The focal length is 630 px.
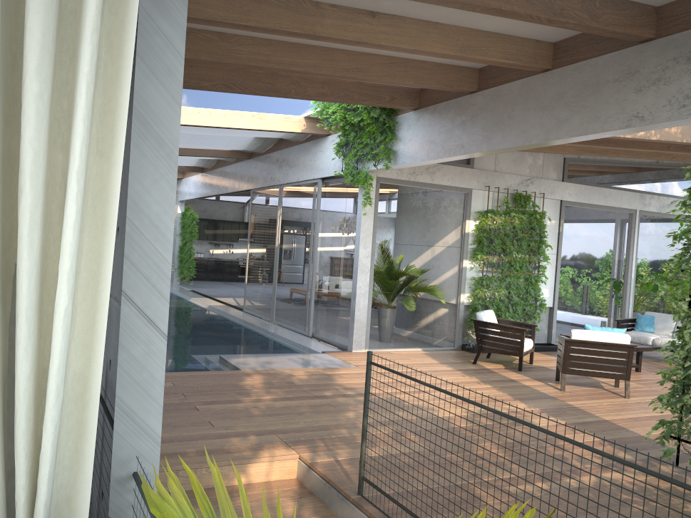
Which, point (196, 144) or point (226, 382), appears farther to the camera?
point (196, 144)

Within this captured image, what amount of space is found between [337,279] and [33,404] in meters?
8.63

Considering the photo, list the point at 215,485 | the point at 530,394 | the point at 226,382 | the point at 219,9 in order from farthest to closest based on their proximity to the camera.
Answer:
the point at 530,394 > the point at 226,382 > the point at 219,9 > the point at 215,485

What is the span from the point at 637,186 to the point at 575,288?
2.48m

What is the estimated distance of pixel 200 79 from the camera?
22.7ft

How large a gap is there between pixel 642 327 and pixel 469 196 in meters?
4.11

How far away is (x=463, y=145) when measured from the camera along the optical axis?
7.30 meters

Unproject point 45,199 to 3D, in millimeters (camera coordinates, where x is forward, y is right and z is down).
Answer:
(1627, -774, -155)

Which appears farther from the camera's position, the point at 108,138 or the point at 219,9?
the point at 219,9

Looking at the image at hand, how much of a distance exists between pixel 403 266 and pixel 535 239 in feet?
8.92

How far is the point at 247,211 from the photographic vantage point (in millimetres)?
24202

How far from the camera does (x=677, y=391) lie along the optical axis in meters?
4.87

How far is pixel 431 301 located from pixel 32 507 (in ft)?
28.7

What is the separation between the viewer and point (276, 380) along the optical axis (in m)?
7.16

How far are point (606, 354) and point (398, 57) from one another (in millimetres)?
4212

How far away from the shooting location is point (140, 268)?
6.03 feet

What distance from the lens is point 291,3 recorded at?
16.1 feet

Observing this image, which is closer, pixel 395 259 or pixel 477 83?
pixel 477 83

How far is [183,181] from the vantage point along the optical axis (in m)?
20.1

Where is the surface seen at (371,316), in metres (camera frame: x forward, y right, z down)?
(9.64, 0.39, 0.87)

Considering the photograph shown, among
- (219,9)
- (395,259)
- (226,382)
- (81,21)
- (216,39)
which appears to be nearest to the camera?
(81,21)

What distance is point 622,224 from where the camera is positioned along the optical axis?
12.1 m

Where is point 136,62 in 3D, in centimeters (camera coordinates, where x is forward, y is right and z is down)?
(181, -60, -56)
